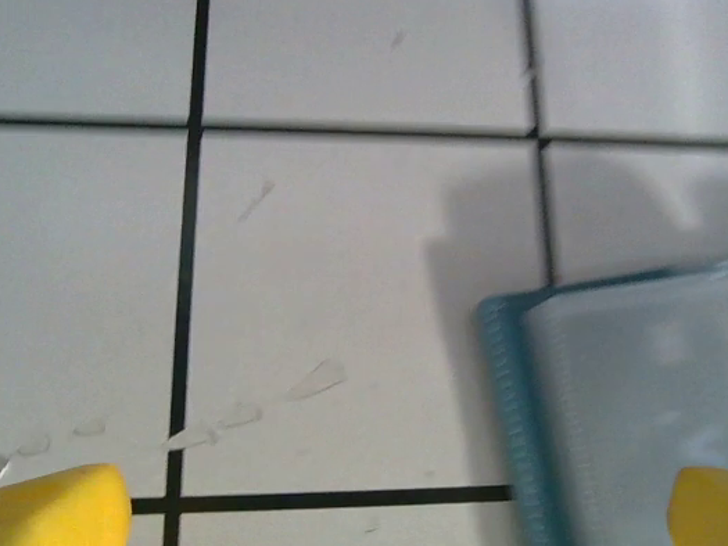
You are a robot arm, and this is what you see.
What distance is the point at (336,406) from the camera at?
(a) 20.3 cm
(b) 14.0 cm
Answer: (b)
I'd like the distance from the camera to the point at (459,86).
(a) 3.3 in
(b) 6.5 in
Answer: (b)
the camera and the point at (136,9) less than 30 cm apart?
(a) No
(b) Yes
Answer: (b)
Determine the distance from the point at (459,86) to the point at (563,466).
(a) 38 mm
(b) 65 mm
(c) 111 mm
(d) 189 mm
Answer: (c)
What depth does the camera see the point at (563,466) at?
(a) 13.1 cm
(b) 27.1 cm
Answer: (a)
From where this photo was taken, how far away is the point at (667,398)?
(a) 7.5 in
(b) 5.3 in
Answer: (b)
